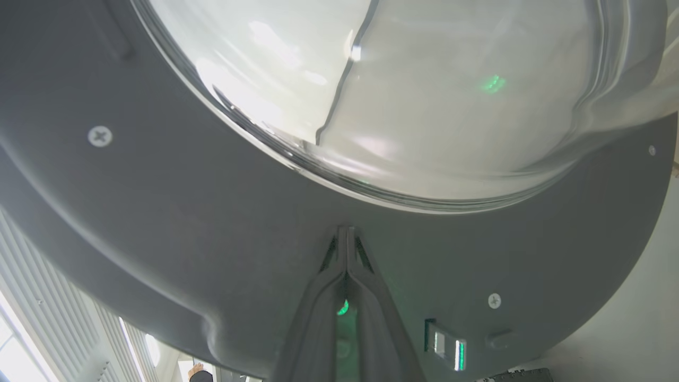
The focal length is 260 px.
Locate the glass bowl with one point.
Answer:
(424, 95)

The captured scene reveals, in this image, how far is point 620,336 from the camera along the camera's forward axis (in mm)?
356
